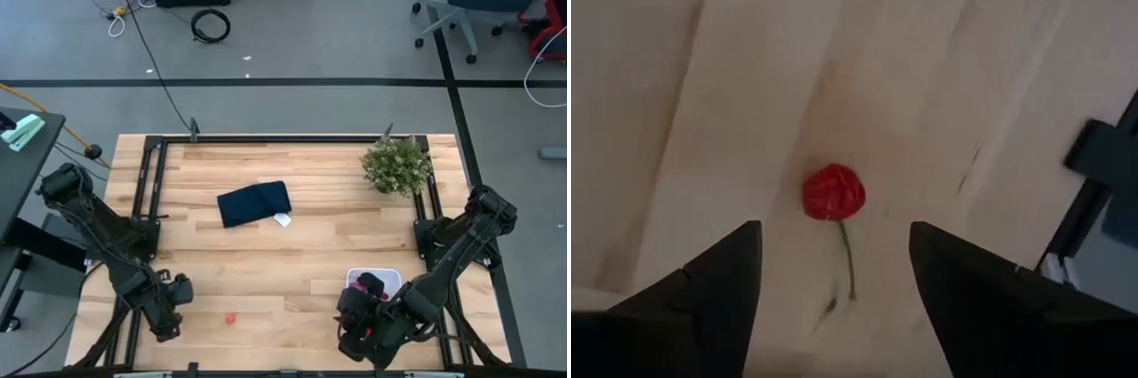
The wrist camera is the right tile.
Operator: The distance from the gripper fingertips to the small red toy fruit seen at (833, 192) is what? (in mm) Tell me briefly.
Robot: 41 millimeters.
